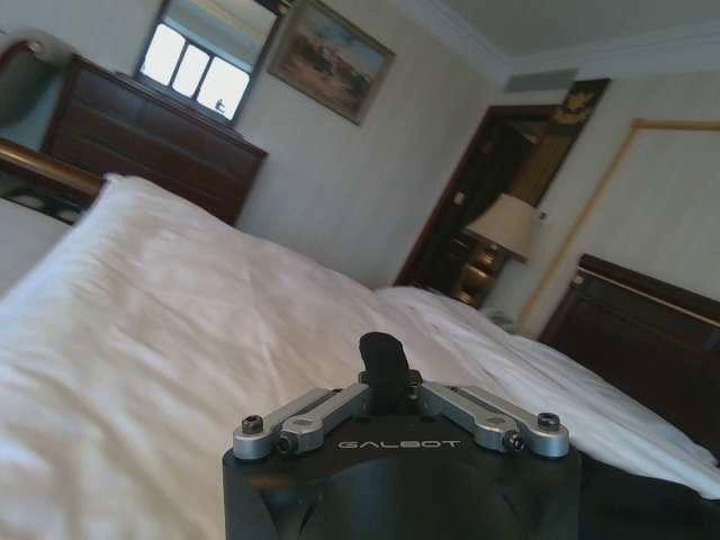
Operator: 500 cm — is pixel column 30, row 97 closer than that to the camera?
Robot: Yes
